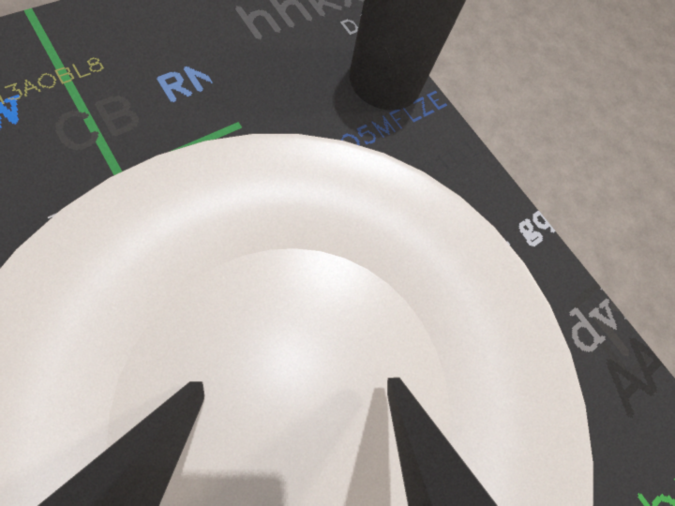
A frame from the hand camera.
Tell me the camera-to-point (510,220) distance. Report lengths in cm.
17.6 cm
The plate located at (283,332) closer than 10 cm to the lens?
No
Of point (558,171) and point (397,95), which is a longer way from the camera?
Point (558,171)
